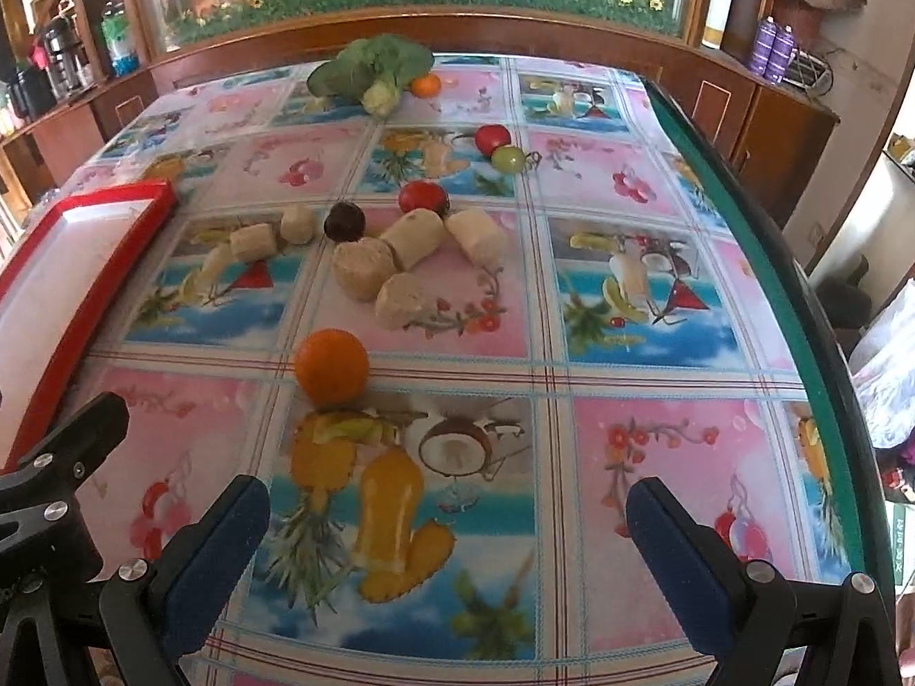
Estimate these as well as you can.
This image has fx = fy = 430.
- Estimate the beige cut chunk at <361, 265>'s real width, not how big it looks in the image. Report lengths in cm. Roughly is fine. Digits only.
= 3
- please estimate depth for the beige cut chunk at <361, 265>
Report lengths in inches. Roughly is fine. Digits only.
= 9
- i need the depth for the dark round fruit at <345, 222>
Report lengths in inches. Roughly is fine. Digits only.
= 10
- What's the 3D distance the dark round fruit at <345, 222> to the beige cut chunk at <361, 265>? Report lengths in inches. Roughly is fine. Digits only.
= 2
